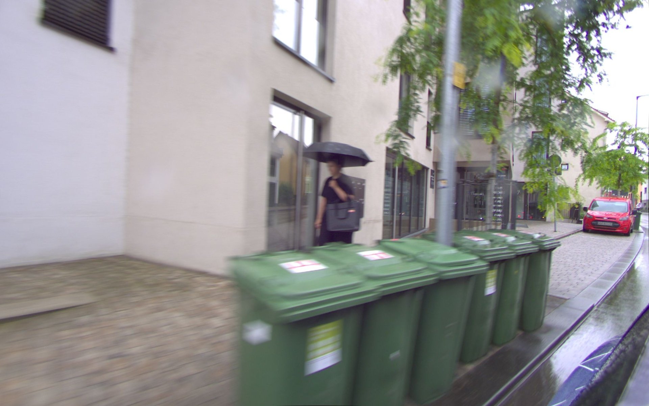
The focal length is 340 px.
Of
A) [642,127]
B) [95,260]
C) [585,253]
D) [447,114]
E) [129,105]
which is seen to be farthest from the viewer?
[642,127]

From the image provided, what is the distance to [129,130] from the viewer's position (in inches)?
240

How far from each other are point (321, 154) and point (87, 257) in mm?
4228

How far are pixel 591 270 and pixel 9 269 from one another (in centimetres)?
1058

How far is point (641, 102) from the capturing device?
831 inches

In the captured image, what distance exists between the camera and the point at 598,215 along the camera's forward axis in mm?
16273

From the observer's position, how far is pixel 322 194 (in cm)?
494

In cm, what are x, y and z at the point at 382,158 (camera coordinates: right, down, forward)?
(173, -109, 927)

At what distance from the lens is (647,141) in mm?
19527

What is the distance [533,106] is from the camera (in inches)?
196

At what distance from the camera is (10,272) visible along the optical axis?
460 cm

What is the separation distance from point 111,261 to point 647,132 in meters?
26.2

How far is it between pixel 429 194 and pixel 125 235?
462 inches

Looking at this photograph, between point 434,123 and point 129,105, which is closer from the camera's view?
point 434,123

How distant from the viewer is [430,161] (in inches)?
562

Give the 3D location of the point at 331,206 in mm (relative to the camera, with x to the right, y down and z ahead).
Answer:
(149, 95, 4633)

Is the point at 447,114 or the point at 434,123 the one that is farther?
the point at 434,123

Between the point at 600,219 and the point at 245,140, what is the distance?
732 inches

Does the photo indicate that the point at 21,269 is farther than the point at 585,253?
No

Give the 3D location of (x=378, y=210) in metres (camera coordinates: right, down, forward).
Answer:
(1.60, 0.30, 9.16)

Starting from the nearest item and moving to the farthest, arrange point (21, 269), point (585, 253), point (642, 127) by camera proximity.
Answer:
point (21, 269) < point (585, 253) < point (642, 127)

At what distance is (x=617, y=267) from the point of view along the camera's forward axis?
791 centimetres

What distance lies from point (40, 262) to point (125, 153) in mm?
2132
